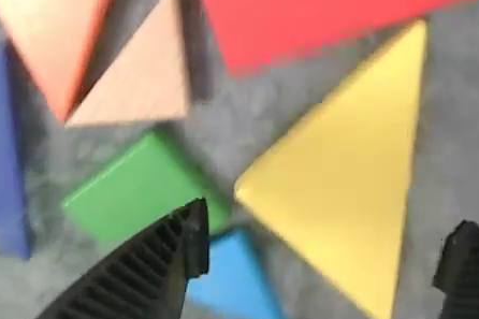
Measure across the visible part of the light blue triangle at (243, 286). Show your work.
Physical size ≈ 2.2 cm
Edges: (202, 305), (266, 277)
Size in pixels = √((266 − 202)² + (305 − 277)²) = 70 px
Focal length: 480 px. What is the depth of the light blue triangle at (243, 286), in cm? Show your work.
Depth = focal length × physical size ÷ size in pixels = 480 × 2.2 ÷ 70 = 15.1 cm
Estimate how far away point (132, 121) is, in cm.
14.3
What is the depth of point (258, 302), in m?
0.152
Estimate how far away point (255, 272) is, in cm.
15.1
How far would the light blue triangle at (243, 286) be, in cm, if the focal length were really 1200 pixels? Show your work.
Depth = focal length × physical size ÷ size in pixels = 1200 × 2.2 ÷ 70 = 37.7 cm
